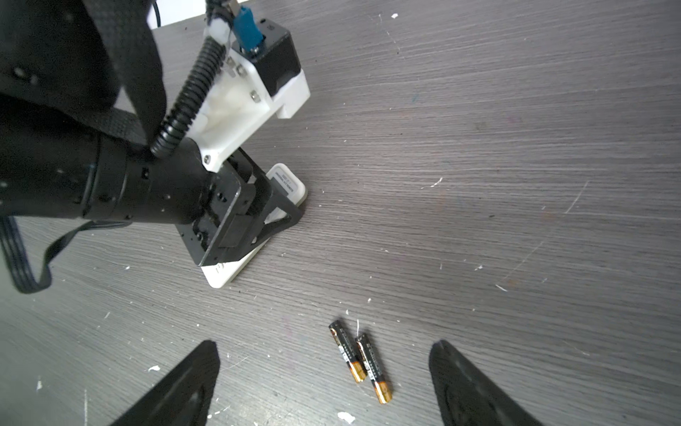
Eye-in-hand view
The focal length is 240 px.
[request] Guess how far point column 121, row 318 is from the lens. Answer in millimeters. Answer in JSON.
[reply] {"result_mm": 276}
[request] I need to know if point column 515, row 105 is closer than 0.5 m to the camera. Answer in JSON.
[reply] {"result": true}
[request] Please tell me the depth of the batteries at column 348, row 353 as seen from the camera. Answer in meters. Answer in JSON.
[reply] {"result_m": 0.185}
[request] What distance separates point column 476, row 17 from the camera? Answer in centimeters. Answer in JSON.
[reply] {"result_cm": 26.2}
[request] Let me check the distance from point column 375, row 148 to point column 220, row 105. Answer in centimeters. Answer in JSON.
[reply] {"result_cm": 14.9}
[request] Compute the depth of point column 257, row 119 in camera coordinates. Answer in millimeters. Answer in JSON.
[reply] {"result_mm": 154}
